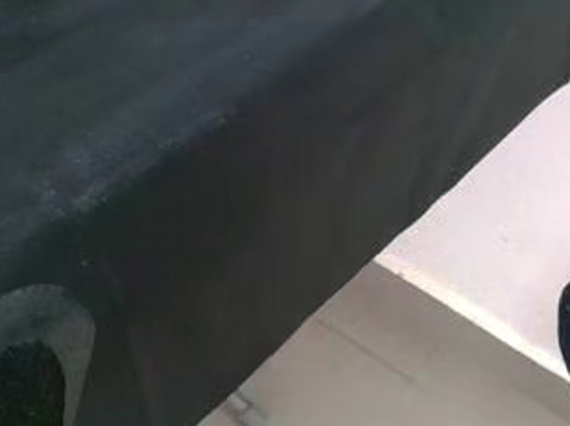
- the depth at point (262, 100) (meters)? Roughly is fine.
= 0.21
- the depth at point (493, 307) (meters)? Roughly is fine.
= 0.85
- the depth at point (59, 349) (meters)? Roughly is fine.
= 0.09
